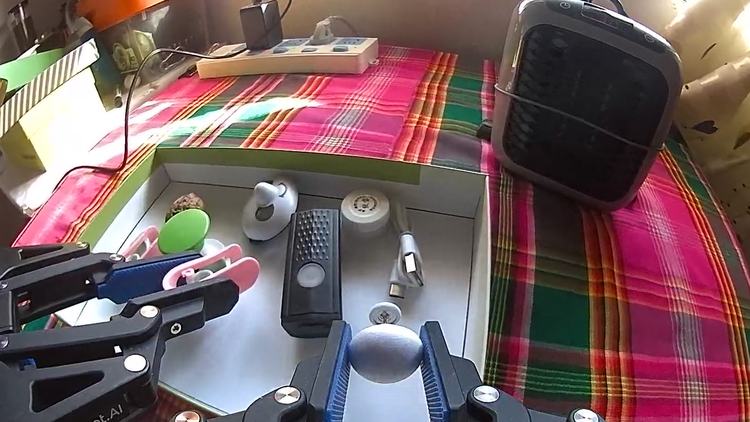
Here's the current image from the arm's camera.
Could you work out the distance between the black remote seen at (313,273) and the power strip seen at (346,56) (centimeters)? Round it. 29 cm.
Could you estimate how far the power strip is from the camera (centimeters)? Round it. 33 cm.
